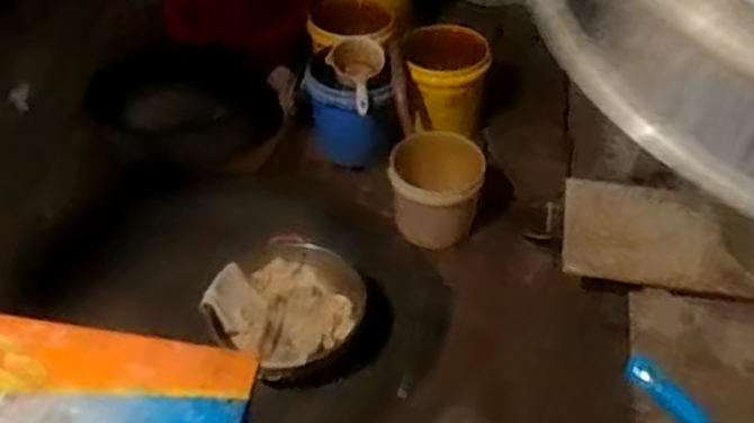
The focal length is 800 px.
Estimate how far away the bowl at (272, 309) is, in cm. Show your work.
Endpoints: (356, 269), (261, 379)
Real size ≈ 31.2 cm
Apparent size = √((356 - 261)² + (379 - 269)²) = 145 px
Depth = focal length × real size / apparent size = 800 × 31.2 / 145 = 172.1 cm
